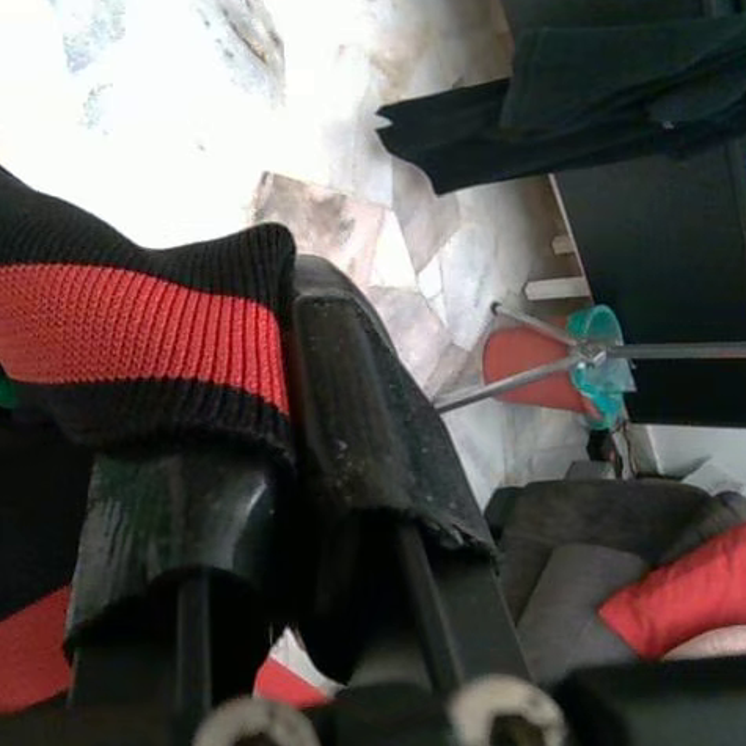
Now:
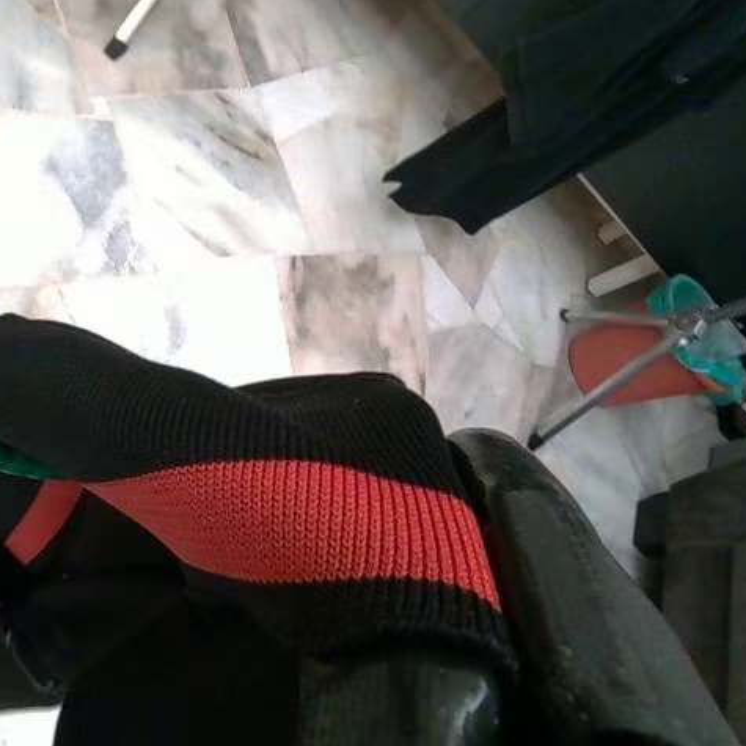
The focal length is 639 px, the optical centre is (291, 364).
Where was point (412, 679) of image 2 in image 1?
on the gripper
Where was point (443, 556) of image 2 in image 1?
on the gripper
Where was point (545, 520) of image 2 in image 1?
on the gripper
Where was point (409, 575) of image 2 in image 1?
on the gripper
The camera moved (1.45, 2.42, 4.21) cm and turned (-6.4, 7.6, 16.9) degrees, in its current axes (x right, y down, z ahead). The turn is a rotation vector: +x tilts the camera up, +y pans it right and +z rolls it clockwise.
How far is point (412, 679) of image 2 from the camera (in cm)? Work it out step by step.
In image 1: it moves with the camera, so can't triangulate
Depth by eye ≈ 5.7 cm
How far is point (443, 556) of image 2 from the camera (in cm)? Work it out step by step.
In image 1: it moves with the camera, so can't triangulate
Depth by eye ≈ 5.9 cm
